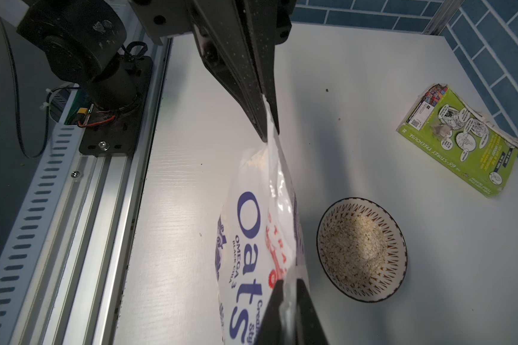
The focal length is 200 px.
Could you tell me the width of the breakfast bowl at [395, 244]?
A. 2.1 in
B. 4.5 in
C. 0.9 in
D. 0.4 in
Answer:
B
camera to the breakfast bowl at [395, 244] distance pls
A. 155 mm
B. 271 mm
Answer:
B
